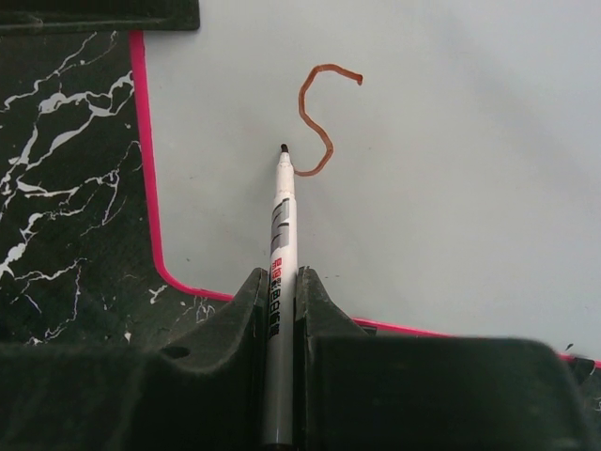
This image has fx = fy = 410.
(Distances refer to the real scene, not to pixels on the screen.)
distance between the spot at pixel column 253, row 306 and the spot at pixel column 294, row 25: 4.5 inches
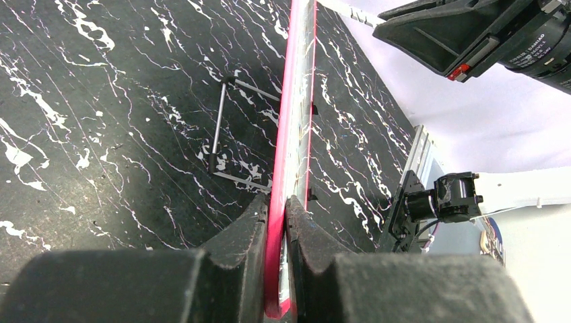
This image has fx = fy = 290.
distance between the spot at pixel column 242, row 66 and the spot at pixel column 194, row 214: 9.4 inches
